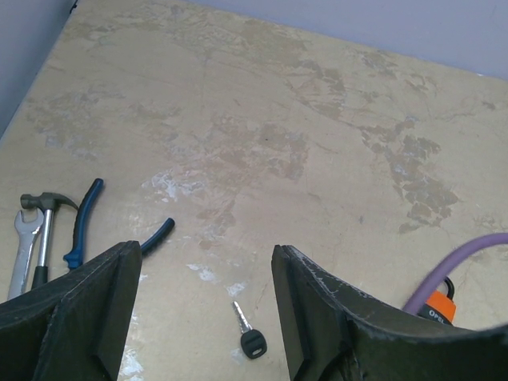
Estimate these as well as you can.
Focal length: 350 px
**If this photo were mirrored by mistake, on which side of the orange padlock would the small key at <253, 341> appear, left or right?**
right

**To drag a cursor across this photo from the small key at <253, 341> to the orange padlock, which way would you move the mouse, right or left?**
right

